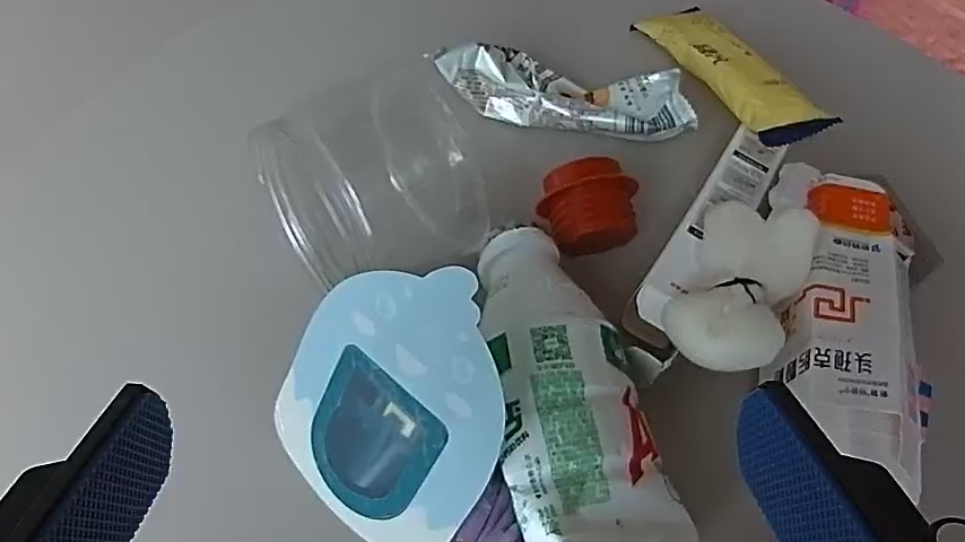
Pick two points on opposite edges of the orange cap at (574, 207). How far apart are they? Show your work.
Actual size ≈ 4.1 cm
Endpoints: (535, 207), (635, 207)
Size in pixels = 635 - 535 = 100 px
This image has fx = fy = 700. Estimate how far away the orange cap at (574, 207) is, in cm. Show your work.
Distance = focal length · actual size / size in pixels = 700 · 4.1 / 100 = 28.7 cm
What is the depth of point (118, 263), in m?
0.288
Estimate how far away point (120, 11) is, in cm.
34.4
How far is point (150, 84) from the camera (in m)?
0.365
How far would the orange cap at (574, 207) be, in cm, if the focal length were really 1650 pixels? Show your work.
Distance = focal length · actual size / size in pixels = 1650 · 4.1 / 100 = 67.6 cm
